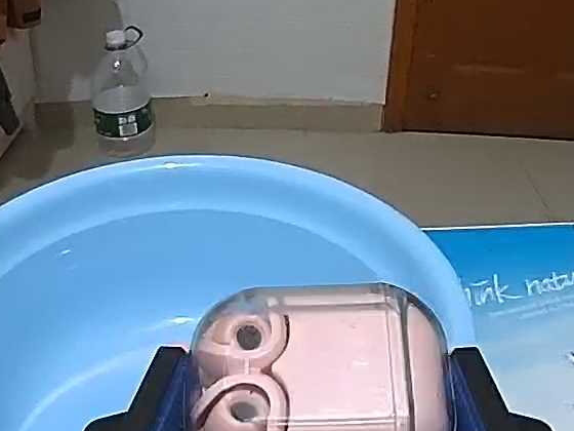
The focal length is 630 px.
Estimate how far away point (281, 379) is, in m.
0.101
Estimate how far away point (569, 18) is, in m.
1.599
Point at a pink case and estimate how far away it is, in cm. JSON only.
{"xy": [322, 386], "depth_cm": 10.0}
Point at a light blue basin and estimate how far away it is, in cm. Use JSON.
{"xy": [32, 330], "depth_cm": 31.3}
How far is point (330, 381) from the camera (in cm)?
10.0
